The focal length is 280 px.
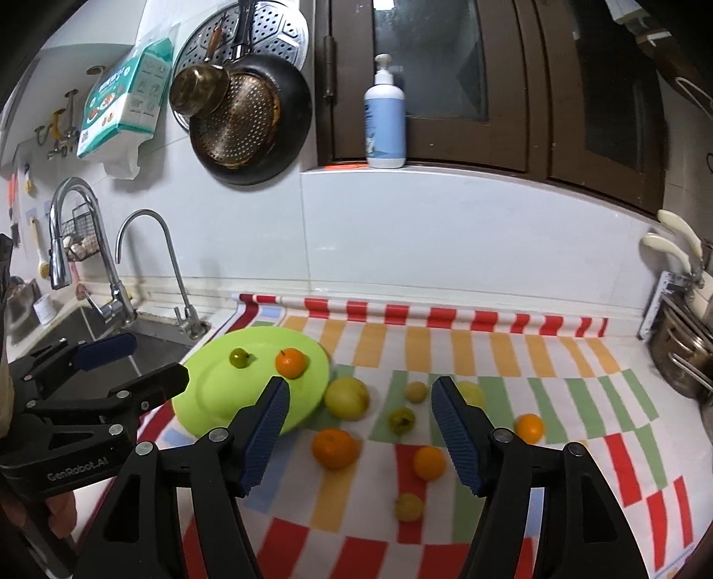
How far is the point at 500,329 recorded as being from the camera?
42.9 cm

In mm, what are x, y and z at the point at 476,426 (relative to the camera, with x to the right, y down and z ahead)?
(38, 40, 79)

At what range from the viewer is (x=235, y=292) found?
1.652ft

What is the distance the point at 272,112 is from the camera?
0.978 ft

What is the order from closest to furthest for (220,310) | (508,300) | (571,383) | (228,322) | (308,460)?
1. (308,460)
2. (571,383)
3. (508,300)
4. (228,322)
5. (220,310)

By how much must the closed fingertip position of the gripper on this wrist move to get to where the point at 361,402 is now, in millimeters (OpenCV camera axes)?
(0, 66, 150)

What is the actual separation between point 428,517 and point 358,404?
0.458ft

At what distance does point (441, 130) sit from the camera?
0.37 meters

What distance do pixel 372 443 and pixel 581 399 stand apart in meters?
0.30

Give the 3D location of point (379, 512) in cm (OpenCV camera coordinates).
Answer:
(1.7, 18.8, 19.9)

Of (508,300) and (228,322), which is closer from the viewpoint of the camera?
(508,300)

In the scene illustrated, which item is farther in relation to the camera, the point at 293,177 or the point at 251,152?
the point at 293,177

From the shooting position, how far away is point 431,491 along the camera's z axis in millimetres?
214

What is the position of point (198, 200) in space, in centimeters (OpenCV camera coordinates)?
(-31.0, -20.4, 43.2)

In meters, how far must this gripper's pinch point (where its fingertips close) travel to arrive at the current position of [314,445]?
0.16

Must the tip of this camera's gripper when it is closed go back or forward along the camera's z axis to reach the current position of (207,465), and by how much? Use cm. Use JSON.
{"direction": "back", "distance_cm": 7.2}

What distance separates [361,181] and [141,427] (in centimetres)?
47.3

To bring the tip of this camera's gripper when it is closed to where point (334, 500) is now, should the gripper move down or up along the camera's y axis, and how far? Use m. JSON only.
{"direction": "down", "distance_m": 0.145}

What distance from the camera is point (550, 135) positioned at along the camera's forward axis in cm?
32.3

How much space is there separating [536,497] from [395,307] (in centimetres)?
34.4

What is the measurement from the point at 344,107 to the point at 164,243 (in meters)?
0.48

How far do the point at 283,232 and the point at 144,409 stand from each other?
1.278 feet

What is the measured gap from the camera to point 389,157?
1.187 ft

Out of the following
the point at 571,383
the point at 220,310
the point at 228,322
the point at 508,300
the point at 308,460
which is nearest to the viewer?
the point at 308,460

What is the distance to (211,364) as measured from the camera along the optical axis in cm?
36.2

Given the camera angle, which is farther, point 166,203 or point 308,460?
point 166,203

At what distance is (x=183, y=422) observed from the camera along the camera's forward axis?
25.5 centimetres
